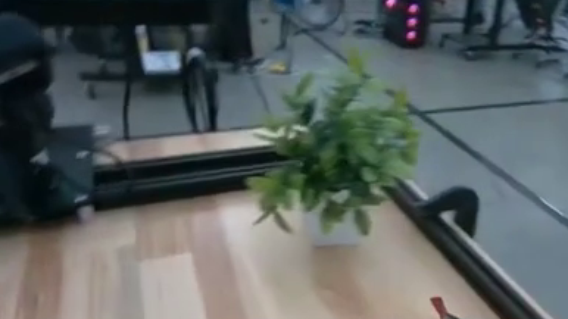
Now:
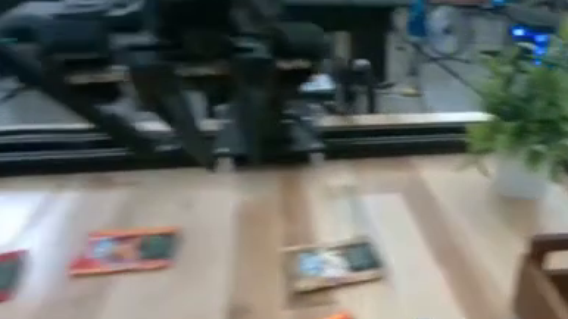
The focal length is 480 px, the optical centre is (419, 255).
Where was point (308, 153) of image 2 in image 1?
[72, 208]
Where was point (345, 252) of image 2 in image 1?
out of view
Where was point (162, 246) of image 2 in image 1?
out of view
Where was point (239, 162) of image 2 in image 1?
out of view
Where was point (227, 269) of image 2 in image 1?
out of view
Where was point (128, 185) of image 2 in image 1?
out of view
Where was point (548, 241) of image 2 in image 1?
out of view
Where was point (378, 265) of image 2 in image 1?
out of view
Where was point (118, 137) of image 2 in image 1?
out of view
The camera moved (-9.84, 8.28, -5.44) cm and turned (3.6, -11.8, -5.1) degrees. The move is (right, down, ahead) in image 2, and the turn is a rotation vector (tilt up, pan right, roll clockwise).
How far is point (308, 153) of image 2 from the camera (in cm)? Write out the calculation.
Match in image 1: (72, 208)
Lens distortion: small
Without the rotation = (72, 208) rotated by (-3.6, 11.8, 5.1) degrees = (209, 219)
Shift in x = 209 − 308 = -99 px
Pixels from centre = 209 − 419 = -210 px
Depth = (focal length × move right − pixels from centre × move ahead) ÷ shift = (480 × (-9.84) − (-210) × (-5.44)) ÷ (-99) = (-4723.2 − 1142.4) ÷ (-99) = -5865.6 ÷ (-99) = 59.2 cm
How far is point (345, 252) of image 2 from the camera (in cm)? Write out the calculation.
Match in image 1: out of view, so can't triangulate
Depth ≈ 42.6 cm
